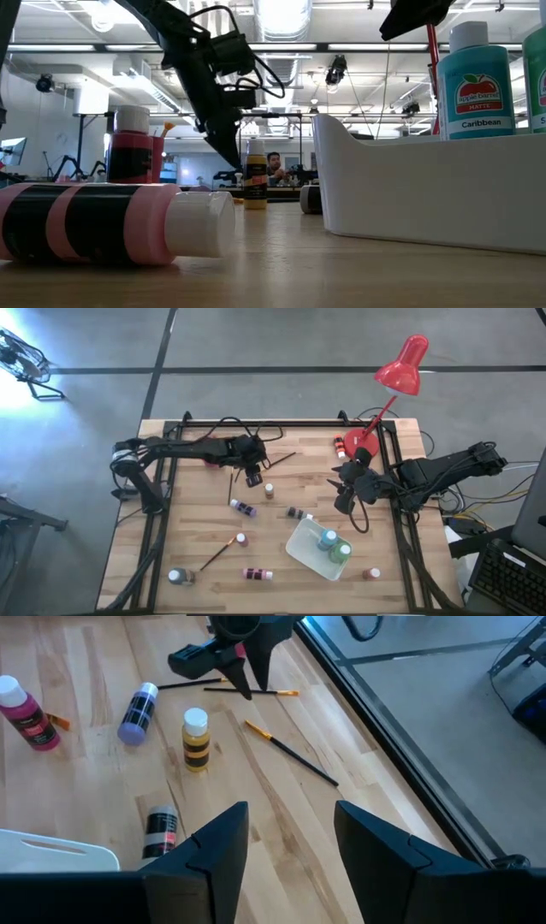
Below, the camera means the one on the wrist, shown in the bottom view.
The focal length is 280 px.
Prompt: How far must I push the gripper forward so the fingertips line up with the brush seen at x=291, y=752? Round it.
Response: 33 cm

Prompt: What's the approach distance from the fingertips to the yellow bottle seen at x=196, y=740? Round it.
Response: 23 cm

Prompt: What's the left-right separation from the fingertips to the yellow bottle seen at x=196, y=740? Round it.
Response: 10 cm left

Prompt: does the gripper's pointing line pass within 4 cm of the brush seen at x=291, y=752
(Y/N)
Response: N

